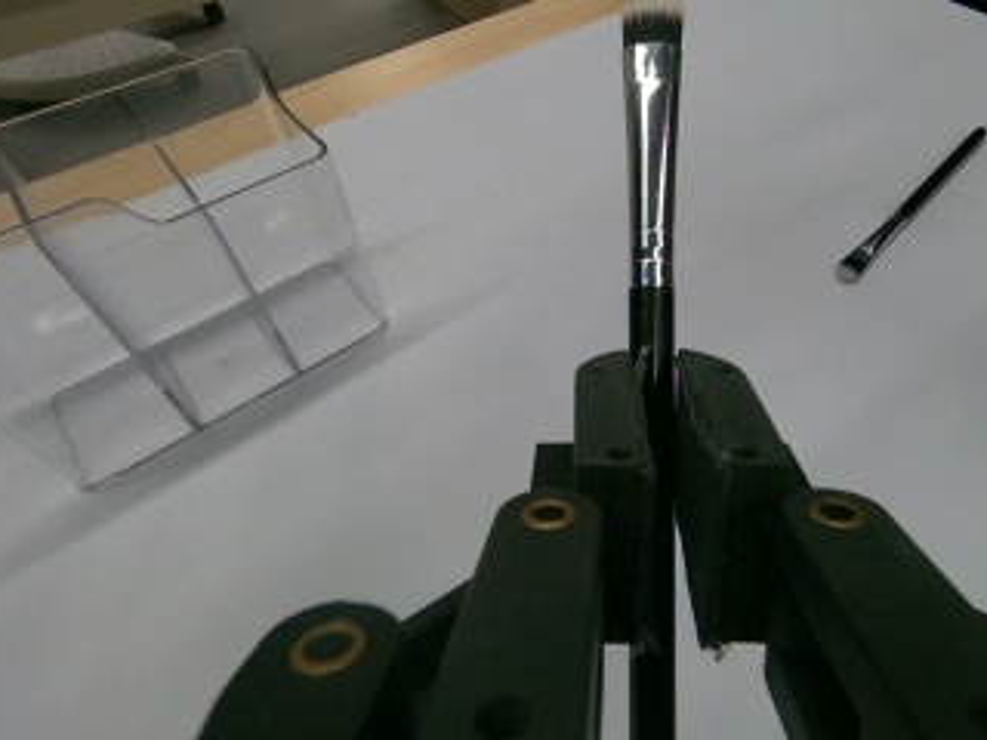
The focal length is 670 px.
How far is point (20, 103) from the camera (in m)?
1.517
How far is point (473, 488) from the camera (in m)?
0.238
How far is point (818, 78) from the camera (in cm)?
40.8
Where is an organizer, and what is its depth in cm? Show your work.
Pixel: (152, 279)
Endpoints: (78, 99), (190, 435)
Size in pixels = sqrt((190 - 78)^2 + (435 - 99)^2) = 354 px
True size ≈ 11.9 cm
Distance = focal length * true size / size in pixels = 670 * 11.9 / 354 = 22.5 cm
